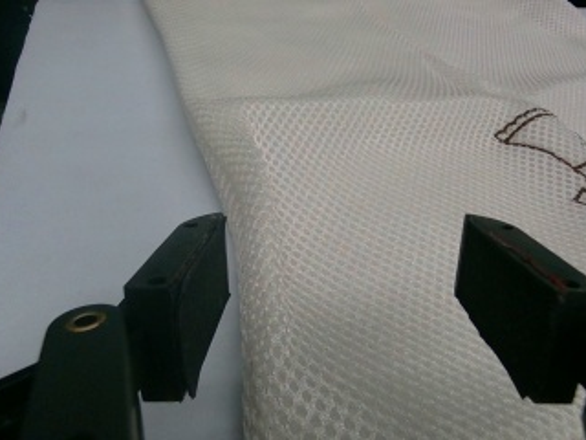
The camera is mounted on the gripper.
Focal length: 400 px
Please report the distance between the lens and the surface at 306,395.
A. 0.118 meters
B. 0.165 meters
A. 0.118 meters
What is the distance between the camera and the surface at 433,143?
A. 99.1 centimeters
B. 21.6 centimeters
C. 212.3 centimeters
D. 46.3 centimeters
B. 21.6 centimeters
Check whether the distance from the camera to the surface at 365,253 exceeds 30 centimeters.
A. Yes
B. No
B. No
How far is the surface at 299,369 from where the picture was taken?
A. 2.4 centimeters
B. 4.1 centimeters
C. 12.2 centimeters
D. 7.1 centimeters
C. 12.2 centimeters
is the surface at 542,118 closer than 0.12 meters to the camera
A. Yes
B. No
B. No
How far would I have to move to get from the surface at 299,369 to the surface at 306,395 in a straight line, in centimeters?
0.8 centimeters
